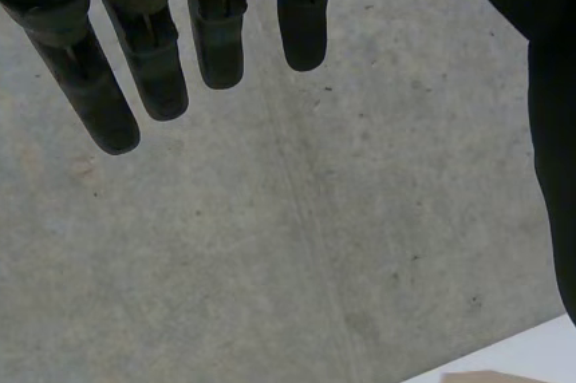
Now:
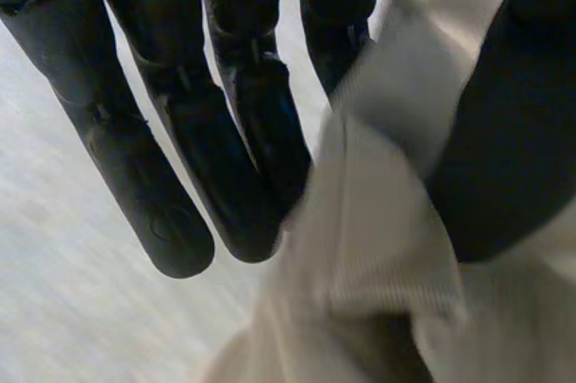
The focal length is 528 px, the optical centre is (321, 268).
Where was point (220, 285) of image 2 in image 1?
[299, 258]
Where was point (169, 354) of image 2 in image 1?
[240, 299]
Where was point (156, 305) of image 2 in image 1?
[243, 256]
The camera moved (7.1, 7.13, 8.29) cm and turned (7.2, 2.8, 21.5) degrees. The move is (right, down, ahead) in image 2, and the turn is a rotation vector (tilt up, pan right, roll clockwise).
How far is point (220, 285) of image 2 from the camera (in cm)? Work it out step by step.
In image 1: (299, 258)
Lens distortion: small
Corrected for the turn = (299, 258) rotated by (-7.2, -2.8, -21.5) degrees = (284, 337)
Disparity in x = 284 - 220 = 64 px
Pixels from centre = 284 - 321 = -37 px
Depth = (focal length * move right - pixels from centre * move ahead) / disparity = (528 * 7.1 - (-37) * 8.29) / 64 = (3748.8 - (-306.73)) / 64 = 4055.53 / 64 = 63.4 cm
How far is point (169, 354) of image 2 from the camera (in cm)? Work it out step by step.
In image 1: (240, 299)
Lens distortion: small
Corrected for the turn = (240, 299) rotated by (-7.2, -2.8, -21.5) degrees = (242, 399)
Disparity in x = 242 - 169 = 73 px
Pixels from centre = 242 - 321 = -79 px
Depth = (focal length * move right - pixels from centre * move ahead) / disparity = (528 * 7.1 - (-79) * 8.29) / 73 = (3748.8 - (-654.91)) / 73 = 4403.71 / 73 = 60.3 cm
